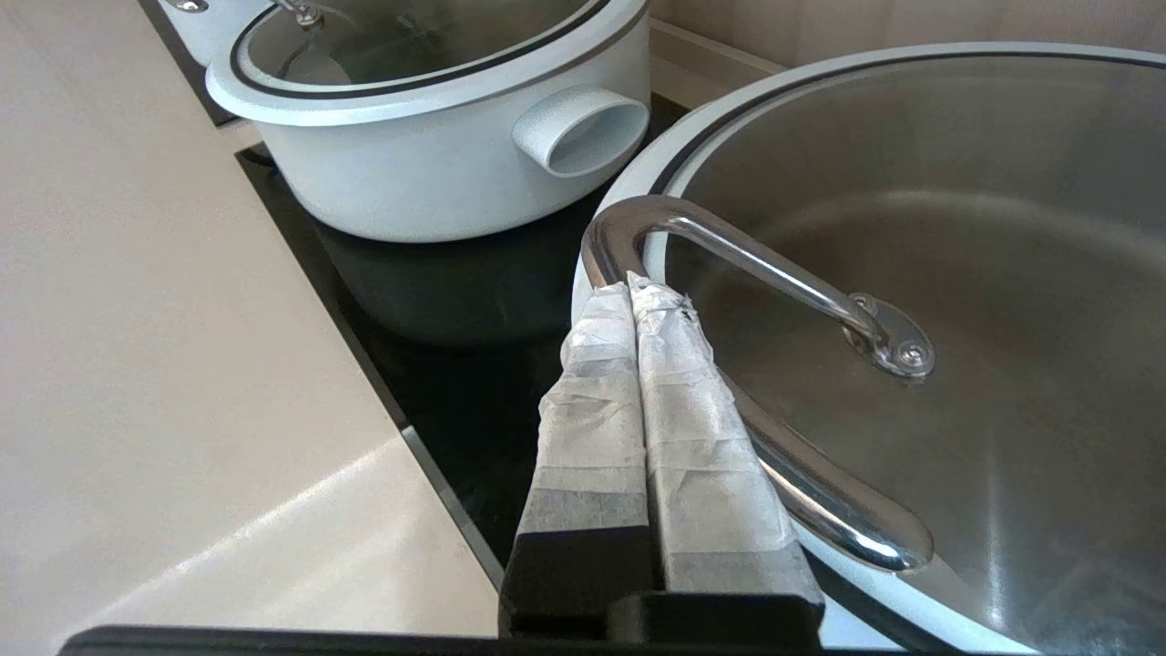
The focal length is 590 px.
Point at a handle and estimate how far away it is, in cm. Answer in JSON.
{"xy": [580, 128], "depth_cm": 34.8}
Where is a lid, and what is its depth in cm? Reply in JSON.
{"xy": [383, 46], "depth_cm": 46.3}
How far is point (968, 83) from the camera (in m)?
0.28
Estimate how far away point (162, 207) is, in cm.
50.6
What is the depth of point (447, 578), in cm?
26.7
